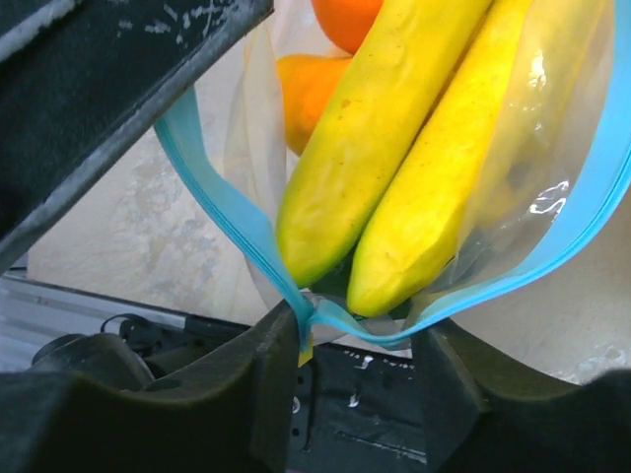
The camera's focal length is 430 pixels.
Input: I want the one farther from the camera, point (373, 156) or point (182, 226).
Output: Point (182, 226) is the farther one.
Input: Now determine: point (107, 187) or point (158, 125), which is farther from the camera?
Output: Point (107, 187) sits farther back.
Input: Give me the depth of point (385, 245). No need to be exact.
Output: 12 centimetres or so.
Input: Depth to point (262, 325), please. No need to be exact.
Output: Somewhere near 12 centimetres.
Input: Let me know the depth of point (580, 381). No need to be exact.
Output: 24 centimetres.
Input: How far is point (158, 125) away from point (580, 381)? No need to be exact.
Output: Roughly 27 centimetres in a straight line.
